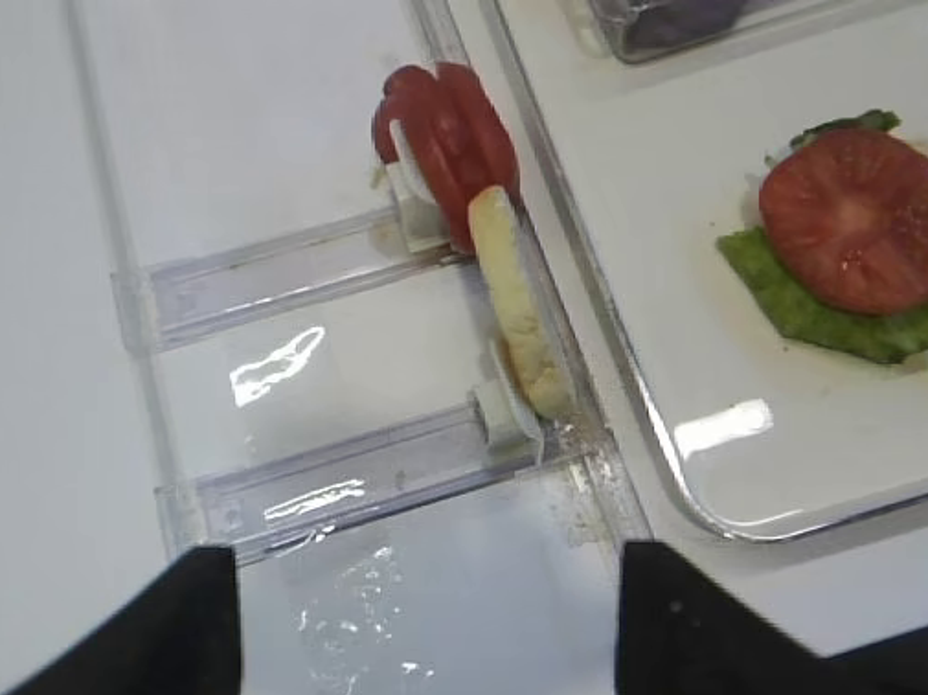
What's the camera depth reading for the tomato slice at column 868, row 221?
about 35.1 cm
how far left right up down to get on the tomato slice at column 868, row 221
right: 17.4 cm / up: 0.6 cm
